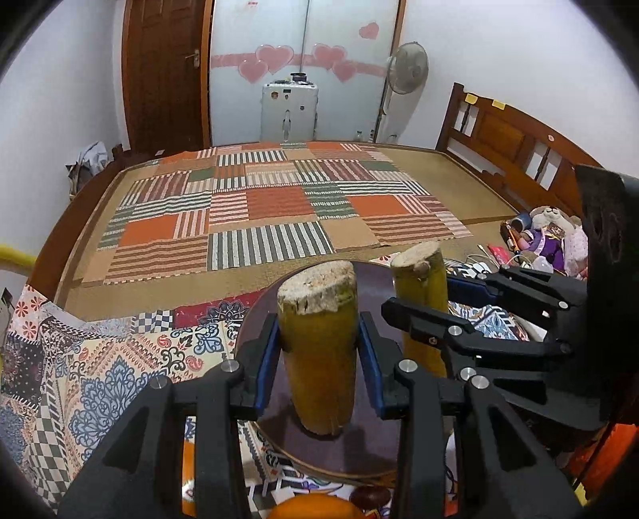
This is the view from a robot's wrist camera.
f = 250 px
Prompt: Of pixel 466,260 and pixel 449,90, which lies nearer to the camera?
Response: Pixel 466,260.

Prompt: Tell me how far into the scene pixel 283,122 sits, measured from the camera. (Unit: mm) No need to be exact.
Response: 1434 mm.

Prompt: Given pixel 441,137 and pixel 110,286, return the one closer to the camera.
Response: Pixel 110,286.

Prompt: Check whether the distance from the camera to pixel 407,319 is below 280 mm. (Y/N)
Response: Y.

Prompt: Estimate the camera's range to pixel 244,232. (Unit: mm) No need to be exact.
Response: 592 mm.

